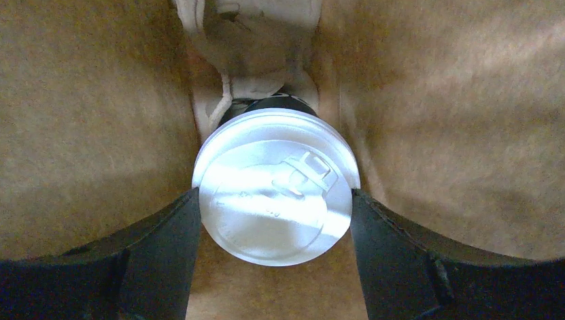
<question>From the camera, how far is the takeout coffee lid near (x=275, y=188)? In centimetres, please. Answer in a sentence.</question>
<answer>Relative to the camera, the takeout coffee lid near (x=275, y=188) sits at a depth of 14.4 centimetres.</answer>
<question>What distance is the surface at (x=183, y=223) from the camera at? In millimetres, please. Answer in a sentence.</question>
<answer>The surface at (x=183, y=223) appears at a camera distance of 115 millimetres.</answer>
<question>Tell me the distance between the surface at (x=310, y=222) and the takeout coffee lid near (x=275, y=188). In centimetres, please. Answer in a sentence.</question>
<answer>The vector from the surface at (x=310, y=222) to the takeout coffee lid near (x=275, y=188) has a length of 2.5 centimetres.</answer>
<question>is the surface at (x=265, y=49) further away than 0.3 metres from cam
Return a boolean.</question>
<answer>False</answer>
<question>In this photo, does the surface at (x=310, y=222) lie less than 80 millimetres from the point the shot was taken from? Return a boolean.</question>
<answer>False</answer>
